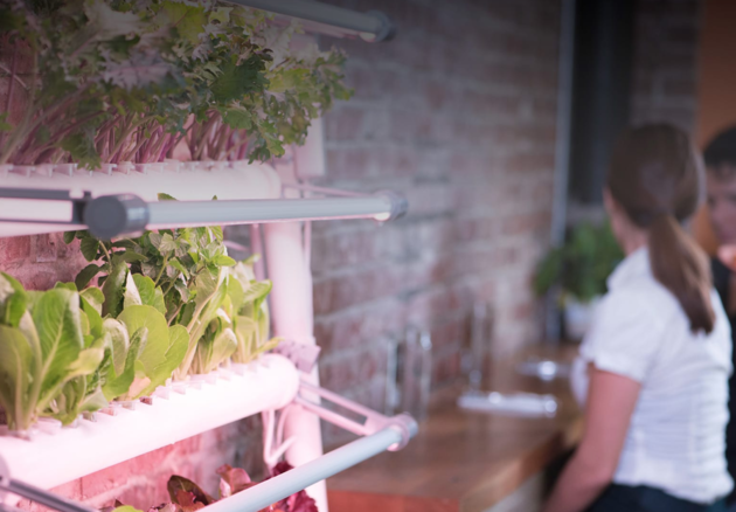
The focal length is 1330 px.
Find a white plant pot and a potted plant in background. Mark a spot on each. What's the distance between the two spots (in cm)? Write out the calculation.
White plant pot: at (578, 317), depth ≈ 293.7 cm
Potted plant in background: at (580, 274), depth ≈ 287.8 cm
Difference across the image ≈ 9.7 cm
Depth difference = 293.7 - 287.8 = 5.9 cm
Straight-line distance = √(difference across the image² + depth difference²) = √(9.7² + 5.9²) = 11.4 cm
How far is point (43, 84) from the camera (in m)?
1.332
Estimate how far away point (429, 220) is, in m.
2.430
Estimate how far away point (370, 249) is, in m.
2.208
